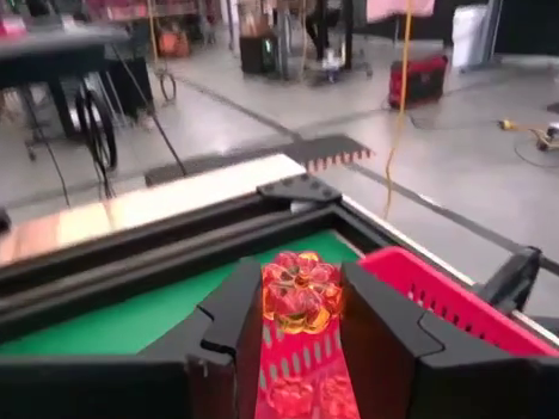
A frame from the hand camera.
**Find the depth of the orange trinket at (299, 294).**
~0.10 m

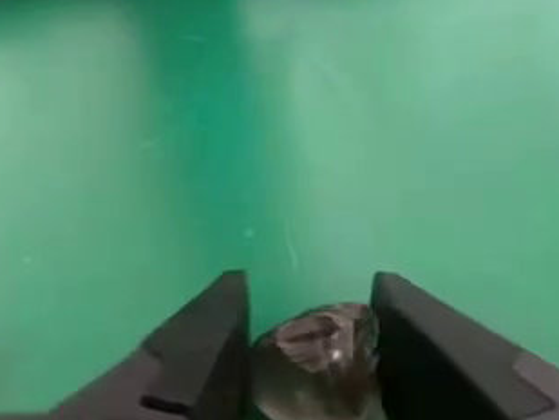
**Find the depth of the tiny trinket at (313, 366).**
~0.10 m

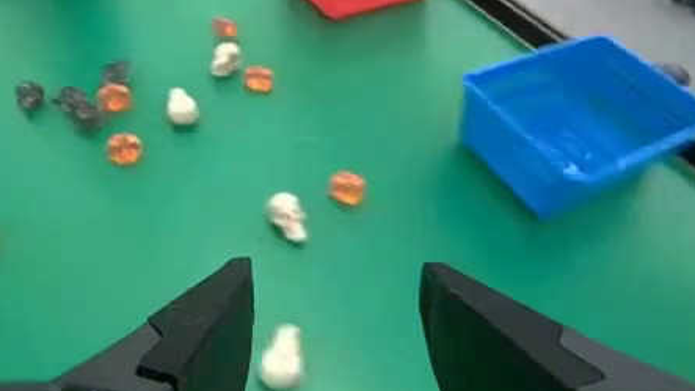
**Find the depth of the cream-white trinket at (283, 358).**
~0.25 m

